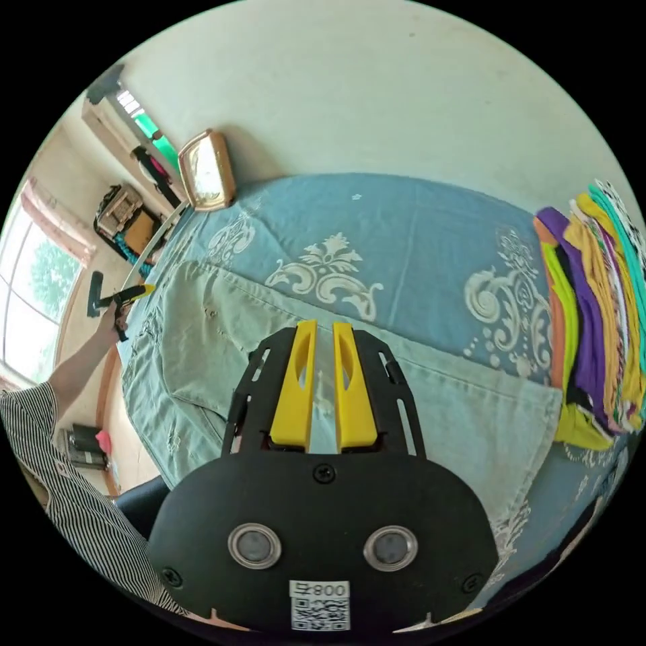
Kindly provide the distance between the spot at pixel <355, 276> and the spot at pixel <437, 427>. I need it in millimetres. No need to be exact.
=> It comes to 285 millimeters.
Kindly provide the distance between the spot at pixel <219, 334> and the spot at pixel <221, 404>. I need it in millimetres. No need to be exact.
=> It comes to 161 millimeters.
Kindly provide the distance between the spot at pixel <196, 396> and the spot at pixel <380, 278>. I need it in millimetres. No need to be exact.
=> It comes to 437 millimeters.
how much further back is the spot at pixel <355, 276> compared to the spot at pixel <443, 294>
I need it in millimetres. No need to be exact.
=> That's about 62 millimeters.
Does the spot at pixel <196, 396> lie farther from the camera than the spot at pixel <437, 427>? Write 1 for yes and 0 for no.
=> 1
